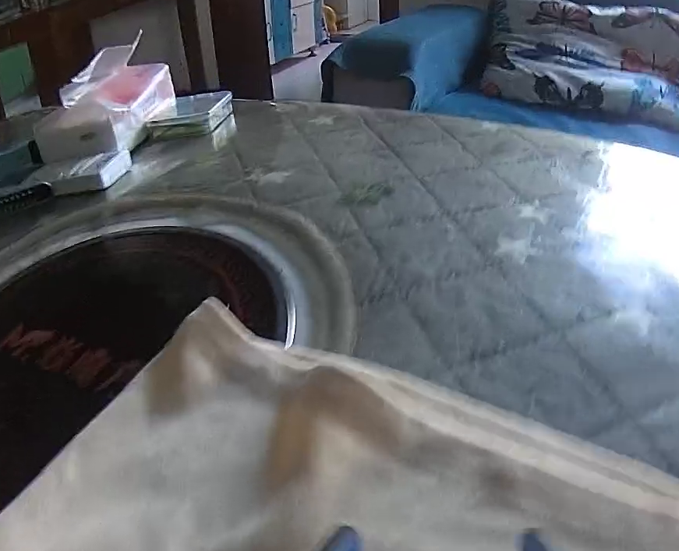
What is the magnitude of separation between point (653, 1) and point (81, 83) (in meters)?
1.738

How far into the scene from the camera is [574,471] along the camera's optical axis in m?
0.179

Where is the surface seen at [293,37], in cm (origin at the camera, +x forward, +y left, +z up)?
(343.3, 33.3, 150.0)

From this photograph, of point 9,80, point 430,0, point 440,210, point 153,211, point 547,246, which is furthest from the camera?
point 9,80

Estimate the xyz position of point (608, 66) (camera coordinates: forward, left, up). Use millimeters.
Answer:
(1492, -738, 648)

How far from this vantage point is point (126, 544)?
7.05 inches

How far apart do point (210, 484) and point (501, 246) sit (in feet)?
0.656

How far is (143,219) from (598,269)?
0.296 metres

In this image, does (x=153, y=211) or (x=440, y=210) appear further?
(x=153, y=211)

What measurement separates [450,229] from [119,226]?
0.745 ft

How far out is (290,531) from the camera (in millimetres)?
178

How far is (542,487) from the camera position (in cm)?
17.5

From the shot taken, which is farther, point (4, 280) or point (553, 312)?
point (4, 280)

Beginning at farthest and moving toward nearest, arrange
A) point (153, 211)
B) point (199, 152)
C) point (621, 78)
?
point (621, 78) → point (199, 152) → point (153, 211)

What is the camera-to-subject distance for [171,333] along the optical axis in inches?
11.29

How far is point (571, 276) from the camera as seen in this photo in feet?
0.940

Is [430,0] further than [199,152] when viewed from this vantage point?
Yes

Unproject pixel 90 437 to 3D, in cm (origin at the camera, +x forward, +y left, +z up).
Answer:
(22.2, 10.7, -6.2)

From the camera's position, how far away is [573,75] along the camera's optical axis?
1.452 m

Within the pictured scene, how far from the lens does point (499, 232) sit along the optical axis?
12.81 inches

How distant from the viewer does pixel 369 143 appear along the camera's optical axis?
1.478 ft

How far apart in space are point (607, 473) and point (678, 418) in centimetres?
5.0

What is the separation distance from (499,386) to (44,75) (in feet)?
8.171
